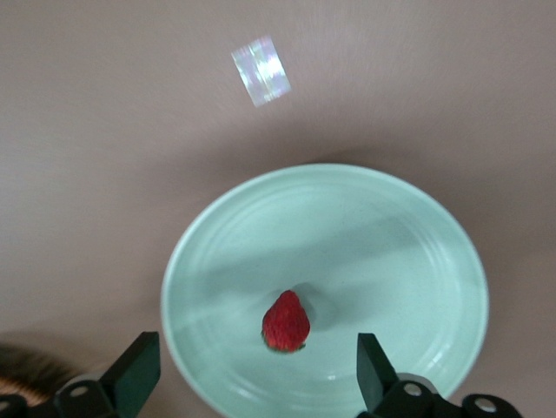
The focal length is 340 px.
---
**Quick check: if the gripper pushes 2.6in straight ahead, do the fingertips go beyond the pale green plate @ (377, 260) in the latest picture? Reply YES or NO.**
YES

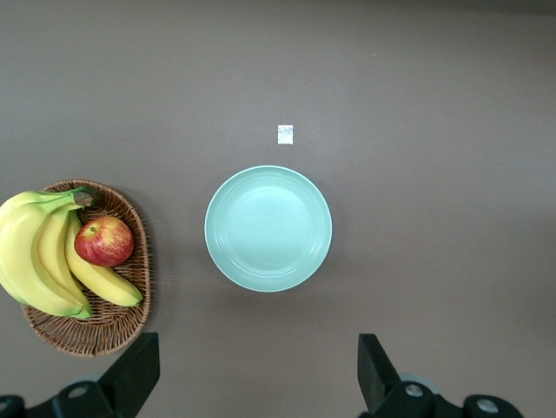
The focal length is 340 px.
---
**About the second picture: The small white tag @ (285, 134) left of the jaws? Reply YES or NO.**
NO

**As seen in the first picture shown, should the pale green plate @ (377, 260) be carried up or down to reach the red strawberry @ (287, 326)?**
down

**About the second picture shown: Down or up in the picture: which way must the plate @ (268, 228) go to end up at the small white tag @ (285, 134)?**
up

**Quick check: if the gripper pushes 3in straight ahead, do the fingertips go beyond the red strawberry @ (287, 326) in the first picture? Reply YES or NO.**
YES

